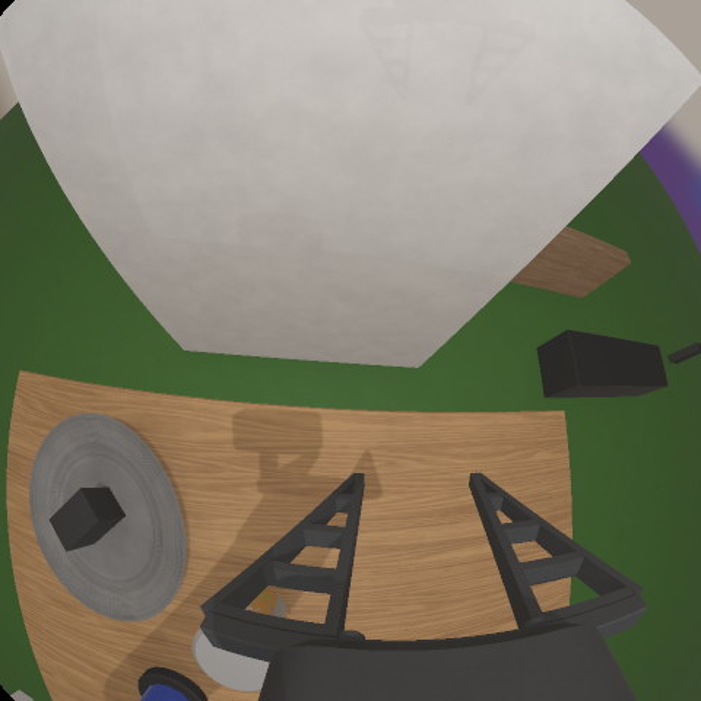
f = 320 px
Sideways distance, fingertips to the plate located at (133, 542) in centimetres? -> Left: 29.3 cm
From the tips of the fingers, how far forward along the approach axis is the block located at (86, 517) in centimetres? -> 3.6 cm
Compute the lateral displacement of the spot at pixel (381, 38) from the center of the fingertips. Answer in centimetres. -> Left: 2.2 cm
